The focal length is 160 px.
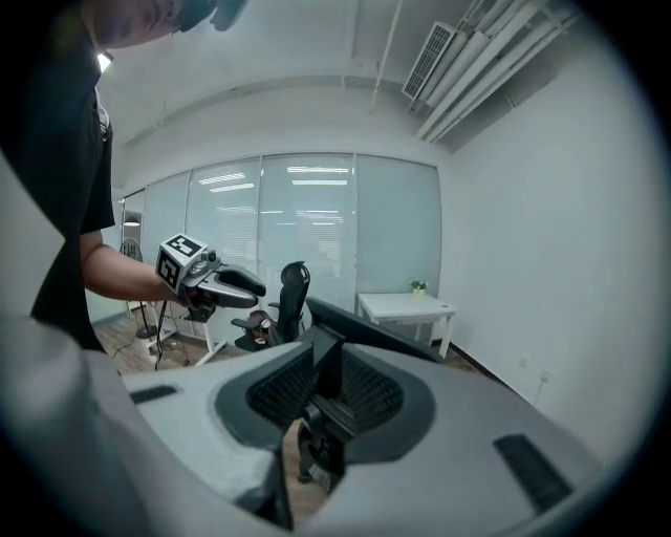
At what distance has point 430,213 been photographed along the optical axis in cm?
174.2

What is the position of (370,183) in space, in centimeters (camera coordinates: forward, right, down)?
(167.6, 43.7, -96.3)

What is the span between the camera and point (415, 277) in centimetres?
184.7

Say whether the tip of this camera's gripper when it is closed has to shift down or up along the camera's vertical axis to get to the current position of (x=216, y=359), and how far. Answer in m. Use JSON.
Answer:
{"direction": "down", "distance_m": 1.144}

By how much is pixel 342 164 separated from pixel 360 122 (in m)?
0.657

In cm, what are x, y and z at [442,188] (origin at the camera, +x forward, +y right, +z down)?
(168.9, 143.1, -101.6)

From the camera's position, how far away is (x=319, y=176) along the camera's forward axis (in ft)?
5.435

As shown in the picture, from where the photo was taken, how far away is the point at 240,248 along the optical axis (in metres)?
1.744

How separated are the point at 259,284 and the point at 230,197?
1.985 metres

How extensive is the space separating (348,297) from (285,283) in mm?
898

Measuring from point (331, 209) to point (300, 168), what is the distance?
2.014 ft

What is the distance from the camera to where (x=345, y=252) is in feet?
5.846

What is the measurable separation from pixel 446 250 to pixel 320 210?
1.658 m

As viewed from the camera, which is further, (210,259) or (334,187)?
(334,187)

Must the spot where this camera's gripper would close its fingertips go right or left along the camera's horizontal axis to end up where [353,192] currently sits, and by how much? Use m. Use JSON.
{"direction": "right", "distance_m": 0.246}

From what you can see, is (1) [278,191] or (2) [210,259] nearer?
(2) [210,259]

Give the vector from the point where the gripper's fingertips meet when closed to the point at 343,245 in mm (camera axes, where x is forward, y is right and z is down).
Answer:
(1666, 126, -285)

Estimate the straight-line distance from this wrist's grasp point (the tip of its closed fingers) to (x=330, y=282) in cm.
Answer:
172.3

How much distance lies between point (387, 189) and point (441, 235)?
0.910 meters

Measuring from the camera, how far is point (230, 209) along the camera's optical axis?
1.674 meters

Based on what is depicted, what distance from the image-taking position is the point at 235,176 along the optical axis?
63.72 inches

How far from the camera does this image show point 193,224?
5.497ft

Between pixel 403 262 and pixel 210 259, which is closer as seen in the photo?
pixel 210 259

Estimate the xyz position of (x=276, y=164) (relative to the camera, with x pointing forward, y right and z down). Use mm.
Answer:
(1616, -665, -1205)

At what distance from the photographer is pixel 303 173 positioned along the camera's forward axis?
164.6 centimetres
